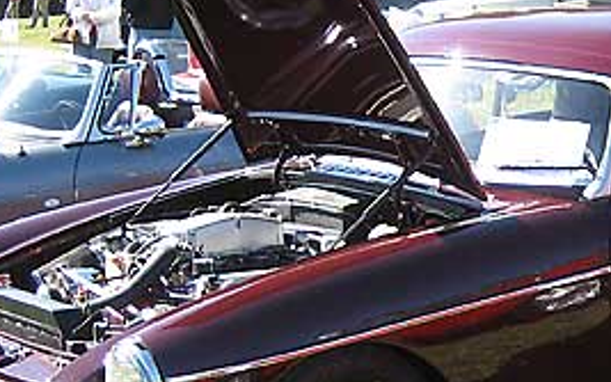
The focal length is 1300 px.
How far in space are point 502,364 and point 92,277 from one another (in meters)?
1.32

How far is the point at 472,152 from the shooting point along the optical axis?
448 cm

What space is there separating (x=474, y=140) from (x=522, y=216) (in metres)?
0.60

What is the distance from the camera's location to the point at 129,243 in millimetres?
4344

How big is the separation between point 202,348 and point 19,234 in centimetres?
153

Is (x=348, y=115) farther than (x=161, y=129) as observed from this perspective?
No

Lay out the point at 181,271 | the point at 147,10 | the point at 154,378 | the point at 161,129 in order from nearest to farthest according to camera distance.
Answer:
1. the point at 154,378
2. the point at 181,271
3. the point at 161,129
4. the point at 147,10

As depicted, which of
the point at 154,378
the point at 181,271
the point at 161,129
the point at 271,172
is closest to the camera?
the point at 154,378

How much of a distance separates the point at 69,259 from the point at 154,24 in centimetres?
1110

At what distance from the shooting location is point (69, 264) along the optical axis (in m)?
4.34

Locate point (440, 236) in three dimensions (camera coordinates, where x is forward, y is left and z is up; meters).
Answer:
(3.83, -0.40, -0.14)

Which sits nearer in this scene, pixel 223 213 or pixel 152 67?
pixel 223 213

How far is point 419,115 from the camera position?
4.07 m

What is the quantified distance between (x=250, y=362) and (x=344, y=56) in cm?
127

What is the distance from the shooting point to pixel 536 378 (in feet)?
12.6

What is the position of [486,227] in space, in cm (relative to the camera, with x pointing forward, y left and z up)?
(389, -54, -11)

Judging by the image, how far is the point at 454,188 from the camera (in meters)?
4.14

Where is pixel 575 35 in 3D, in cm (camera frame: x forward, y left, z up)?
(467, -98, 57)

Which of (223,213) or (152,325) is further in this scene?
(223,213)

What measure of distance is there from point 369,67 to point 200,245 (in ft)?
2.60

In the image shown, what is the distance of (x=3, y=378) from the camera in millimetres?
3608

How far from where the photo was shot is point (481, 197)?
13.4 ft

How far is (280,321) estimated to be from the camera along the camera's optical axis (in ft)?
11.2
